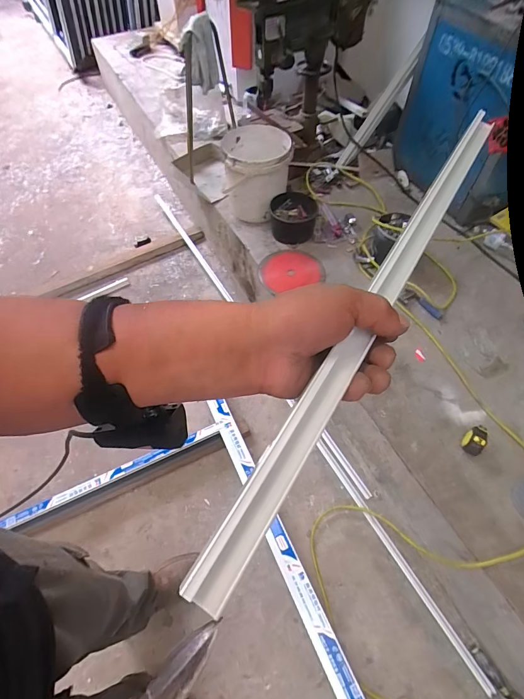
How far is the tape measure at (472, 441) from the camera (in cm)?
88.8
